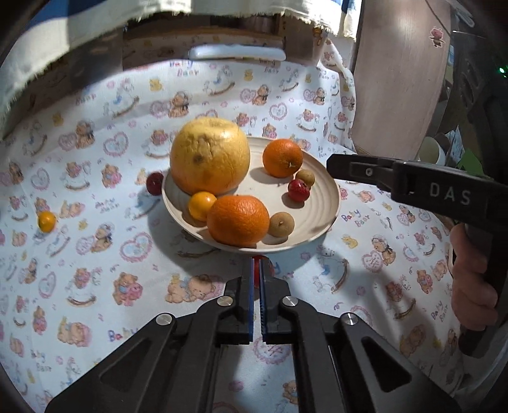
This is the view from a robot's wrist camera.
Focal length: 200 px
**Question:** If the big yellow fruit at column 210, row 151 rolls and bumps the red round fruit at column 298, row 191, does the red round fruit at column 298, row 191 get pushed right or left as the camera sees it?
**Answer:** right

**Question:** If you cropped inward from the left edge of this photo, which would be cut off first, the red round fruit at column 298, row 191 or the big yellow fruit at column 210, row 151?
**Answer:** the big yellow fruit

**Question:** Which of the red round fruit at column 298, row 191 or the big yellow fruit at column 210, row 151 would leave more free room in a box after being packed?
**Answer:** the red round fruit

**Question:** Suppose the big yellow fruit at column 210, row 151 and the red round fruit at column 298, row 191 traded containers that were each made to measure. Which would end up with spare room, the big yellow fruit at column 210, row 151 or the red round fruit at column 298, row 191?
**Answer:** the red round fruit

